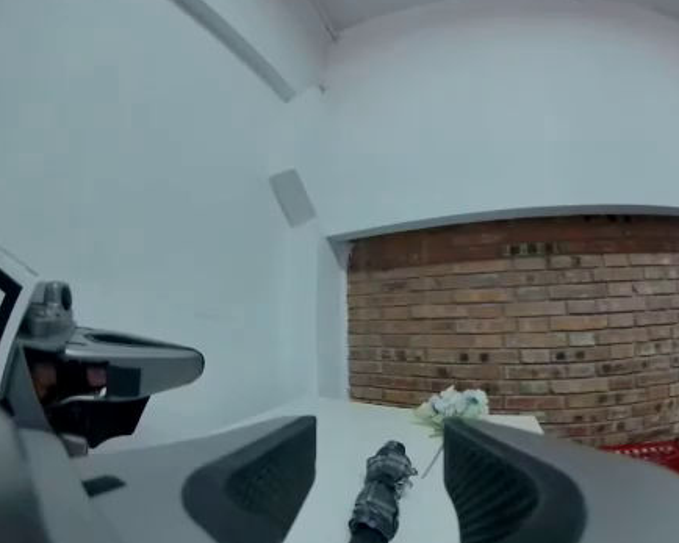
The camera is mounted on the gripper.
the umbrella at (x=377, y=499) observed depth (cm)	22.7
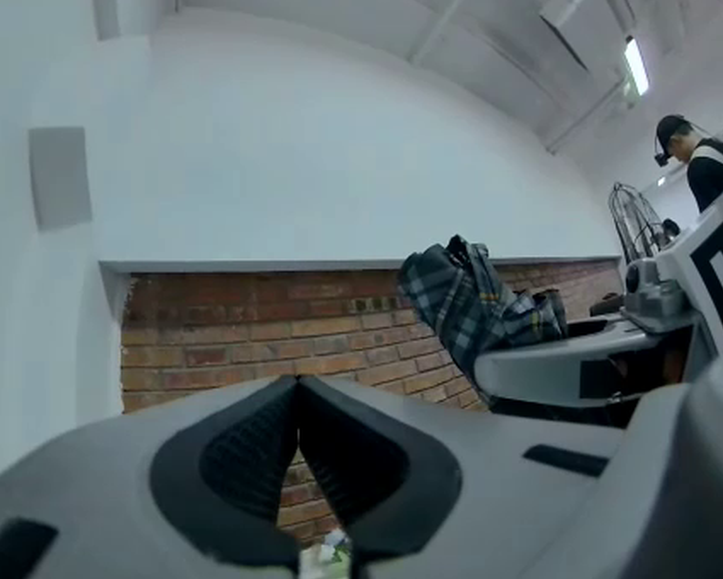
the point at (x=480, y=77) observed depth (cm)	199.8
